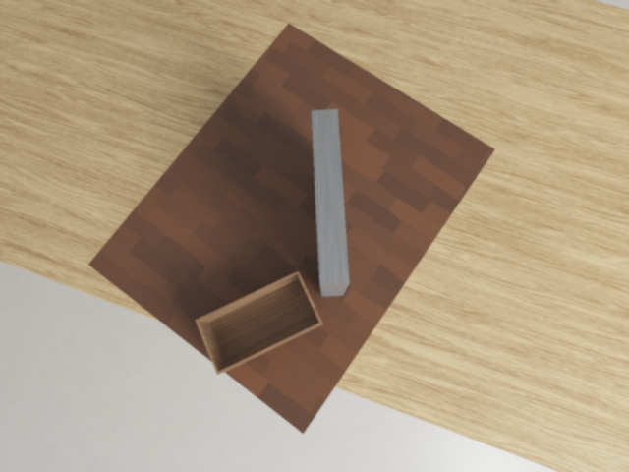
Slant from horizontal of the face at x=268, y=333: 0°
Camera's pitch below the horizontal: 77°
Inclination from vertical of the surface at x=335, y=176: 90°
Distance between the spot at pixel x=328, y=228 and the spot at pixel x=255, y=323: 19.2 centimetres
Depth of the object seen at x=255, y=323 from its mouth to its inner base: 4.4 centimetres
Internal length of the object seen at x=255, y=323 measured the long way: 12.4 centimetres
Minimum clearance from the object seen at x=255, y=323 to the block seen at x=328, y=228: 1.3 centimetres
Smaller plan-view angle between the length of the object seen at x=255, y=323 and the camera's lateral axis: 25°
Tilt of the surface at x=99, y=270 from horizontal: 3°
